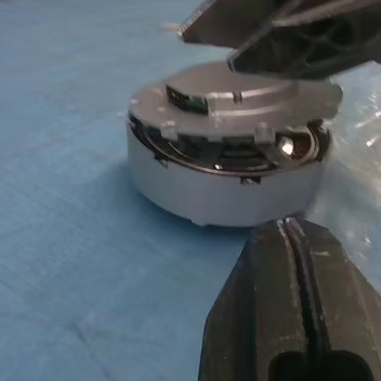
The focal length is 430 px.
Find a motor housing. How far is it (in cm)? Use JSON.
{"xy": [221, 178], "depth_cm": 15.7}
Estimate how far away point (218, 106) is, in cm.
15.8
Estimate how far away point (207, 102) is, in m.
0.156
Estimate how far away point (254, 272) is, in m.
0.072
